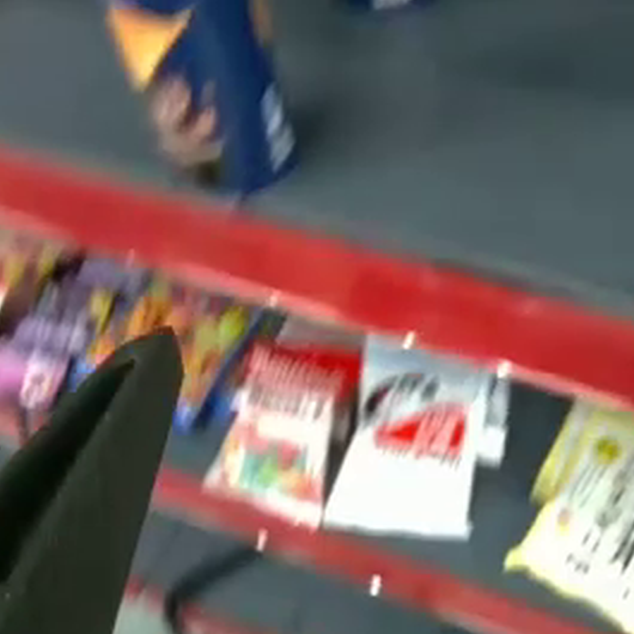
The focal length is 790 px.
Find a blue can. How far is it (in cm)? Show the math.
Pixel: (190, 25)
Endpoints: (135, 85), (270, 30)
Size in the image = √((270 − 135)² + (85 − 30)²) = 146 px
Physical size ≈ 6.3 cm
Distance = focal length × physical size ÷ size in the image = 790 × 6.3 ÷ 146 = 34.1 cm
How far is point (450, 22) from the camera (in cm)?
47.5
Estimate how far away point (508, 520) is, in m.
0.74
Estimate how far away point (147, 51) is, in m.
0.32
